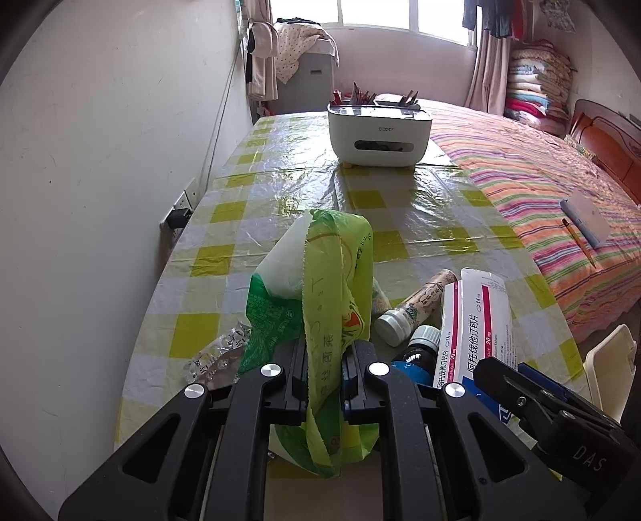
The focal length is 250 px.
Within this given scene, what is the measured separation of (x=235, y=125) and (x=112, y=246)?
97.8 cm

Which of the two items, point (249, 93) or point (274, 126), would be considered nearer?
point (274, 126)

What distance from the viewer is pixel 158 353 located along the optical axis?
215 millimetres

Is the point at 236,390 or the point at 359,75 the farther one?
the point at 359,75

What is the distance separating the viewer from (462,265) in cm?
28.5

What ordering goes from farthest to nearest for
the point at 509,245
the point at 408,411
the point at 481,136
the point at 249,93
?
the point at 249,93 > the point at 481,136 > the point at 509,245 > the point at 408,411

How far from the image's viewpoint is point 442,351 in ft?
0.50

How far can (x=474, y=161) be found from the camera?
52.1cm

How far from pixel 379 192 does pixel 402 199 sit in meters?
0.04

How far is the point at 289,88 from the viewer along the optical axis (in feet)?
5.18

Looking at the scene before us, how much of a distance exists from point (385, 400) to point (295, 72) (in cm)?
209.2

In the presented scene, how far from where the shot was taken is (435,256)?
297 mm

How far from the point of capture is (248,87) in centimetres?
119.7

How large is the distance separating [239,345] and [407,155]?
42.9 centimetres

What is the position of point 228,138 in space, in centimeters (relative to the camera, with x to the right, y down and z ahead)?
(-44.7, -59.8, 101.5)

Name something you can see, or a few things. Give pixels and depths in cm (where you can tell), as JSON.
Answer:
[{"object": "dark bottle", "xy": [416, 352], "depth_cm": 18.0}, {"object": "white organiser box", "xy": [378, 132], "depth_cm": 39.0}, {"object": "notebook", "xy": [585, 216]}, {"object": "striped cover", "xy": [561, 192]}, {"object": "empty blister pack", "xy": [216, 356], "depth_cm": 21.0}, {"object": "white cap", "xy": [392, 328], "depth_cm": 20.2}]

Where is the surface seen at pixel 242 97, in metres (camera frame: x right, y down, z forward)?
(-0.462, -0.973, 1.156)

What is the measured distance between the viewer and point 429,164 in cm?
48.7
